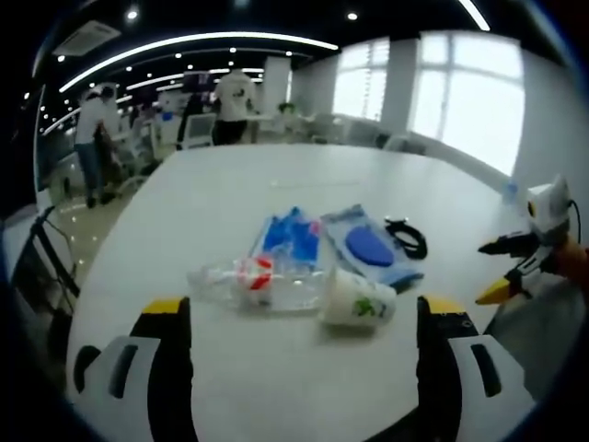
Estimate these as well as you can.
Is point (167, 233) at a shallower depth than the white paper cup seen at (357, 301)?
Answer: nope
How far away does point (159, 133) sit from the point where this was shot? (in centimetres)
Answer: 355.4 centimetres
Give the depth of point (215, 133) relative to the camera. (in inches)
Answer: 90.6 inches
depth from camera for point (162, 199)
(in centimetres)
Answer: 43.1 centimetres
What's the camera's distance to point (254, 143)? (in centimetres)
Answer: 281.7 centimetres
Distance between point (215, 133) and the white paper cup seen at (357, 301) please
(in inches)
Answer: 107.8 inches
